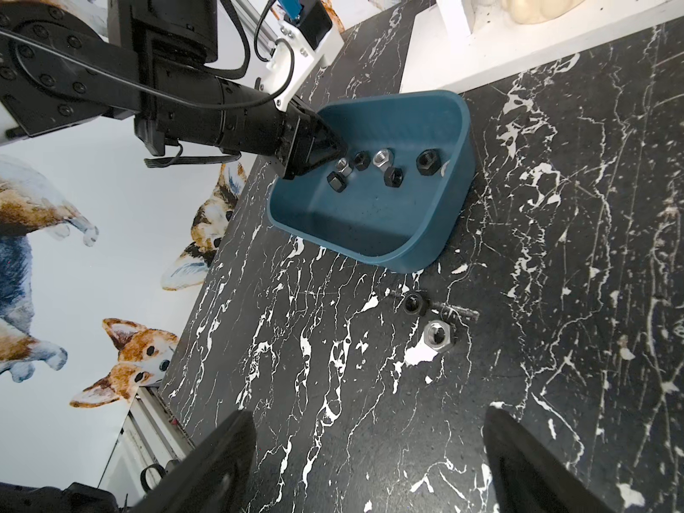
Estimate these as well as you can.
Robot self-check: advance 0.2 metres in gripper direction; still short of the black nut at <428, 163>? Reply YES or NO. YES.
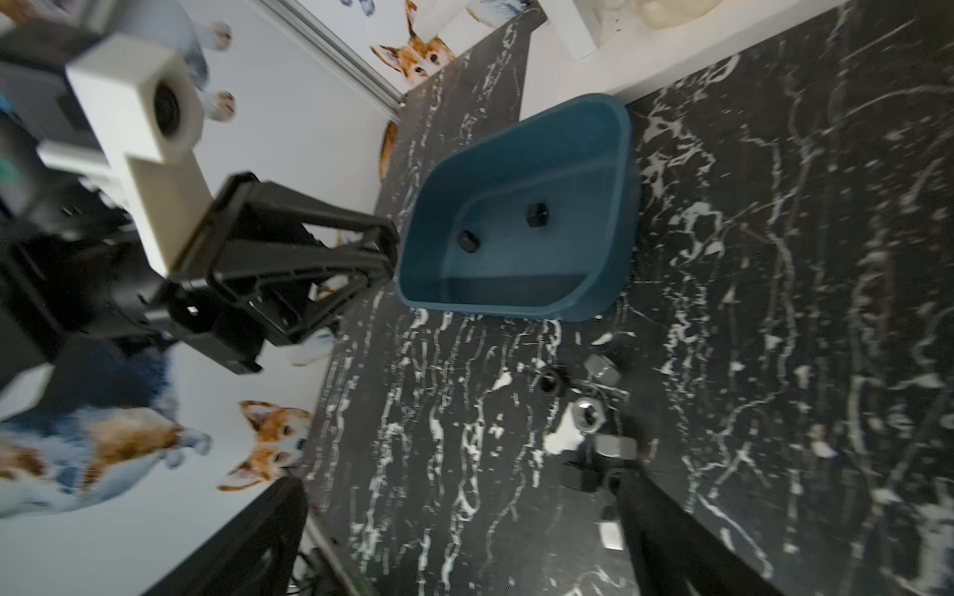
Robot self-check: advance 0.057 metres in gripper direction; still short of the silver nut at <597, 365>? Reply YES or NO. YES.
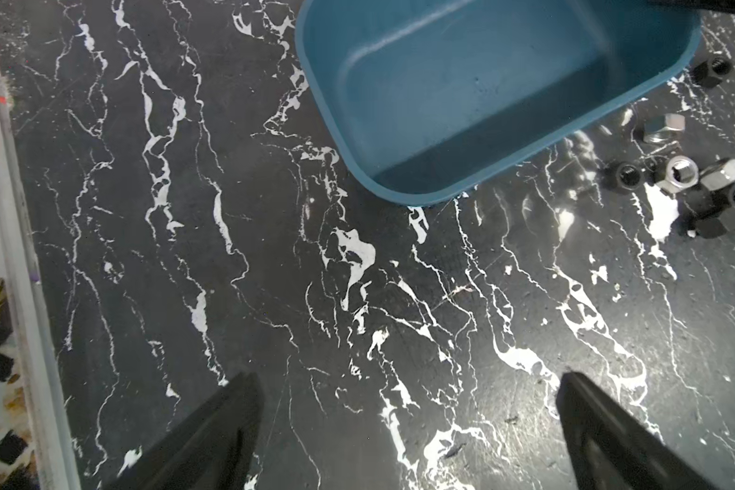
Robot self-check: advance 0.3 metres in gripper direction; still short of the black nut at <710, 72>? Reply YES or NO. NO.
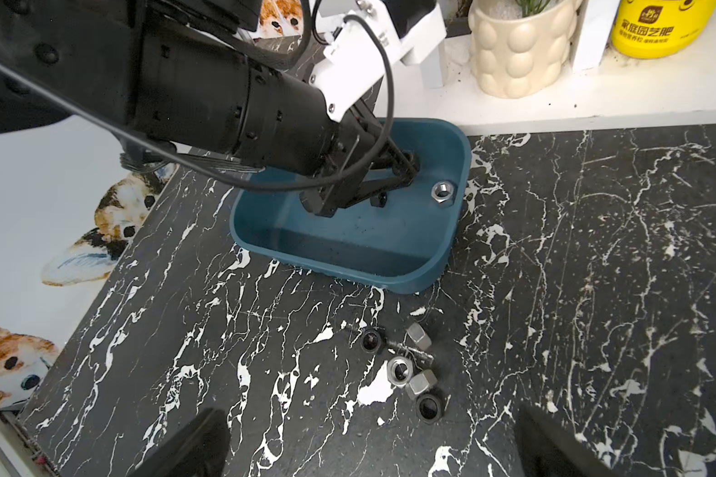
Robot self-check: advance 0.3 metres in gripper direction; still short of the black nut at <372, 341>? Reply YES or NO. NO.
